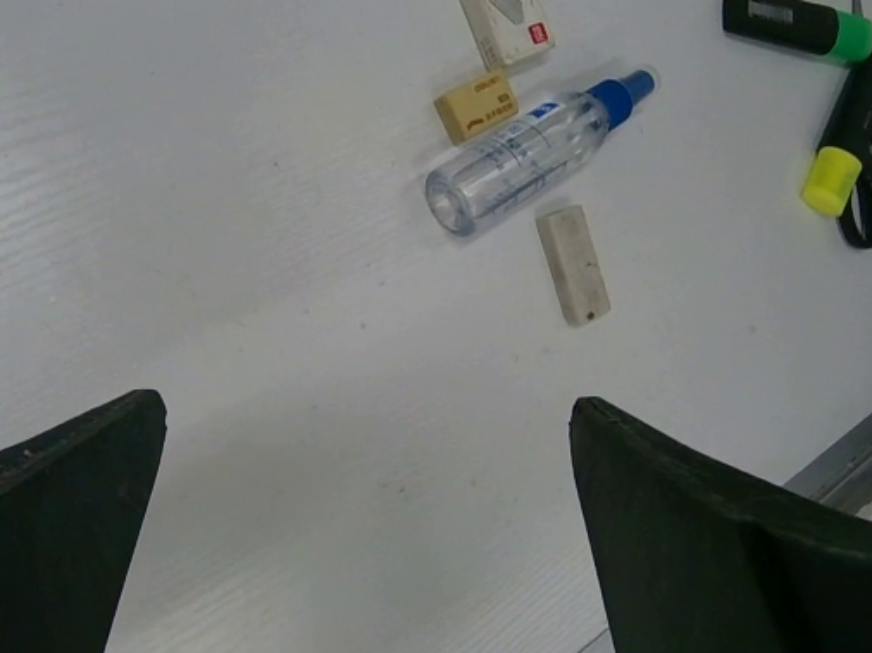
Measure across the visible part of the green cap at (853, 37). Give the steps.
Physical size ≈ 2.4 cm
Edges: (849, 60), (857, 16)
Size in the image = √((857 - 849)² + (60 - 16)²) = 45 px
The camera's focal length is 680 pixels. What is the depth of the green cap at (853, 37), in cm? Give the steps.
Distance from the camera = focal length × physical size / size in the image = 680 × 2.4 / 45 = 36.3 cm
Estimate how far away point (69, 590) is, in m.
0.107
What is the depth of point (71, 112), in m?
0.241
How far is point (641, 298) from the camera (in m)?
0.344
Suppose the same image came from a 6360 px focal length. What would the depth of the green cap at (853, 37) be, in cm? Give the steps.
Distance from the camera = focal length × physical size / size in the image = 6360 × 2.4 / 45 = 339.2 cm
